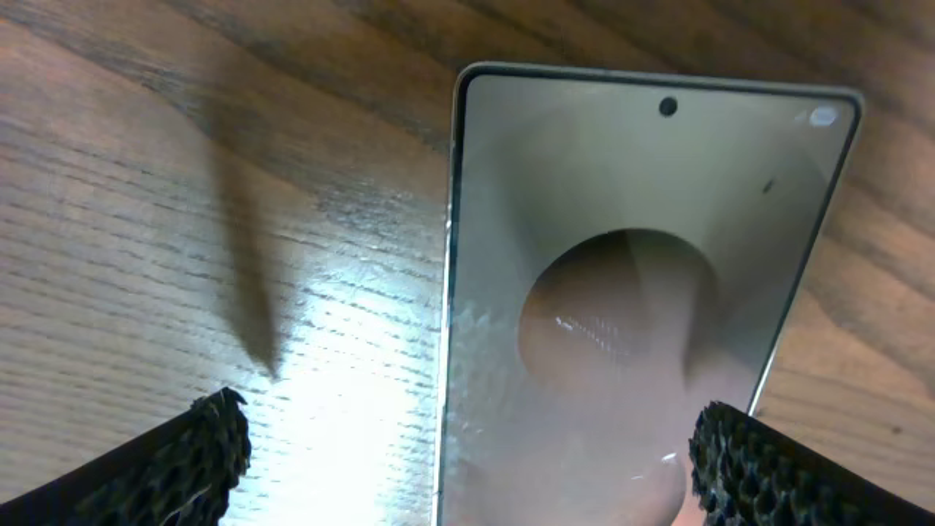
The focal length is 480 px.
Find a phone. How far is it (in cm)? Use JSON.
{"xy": [645, 181], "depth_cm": 9.0}
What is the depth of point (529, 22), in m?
0.086
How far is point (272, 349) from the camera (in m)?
0.107
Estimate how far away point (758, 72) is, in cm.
9.3
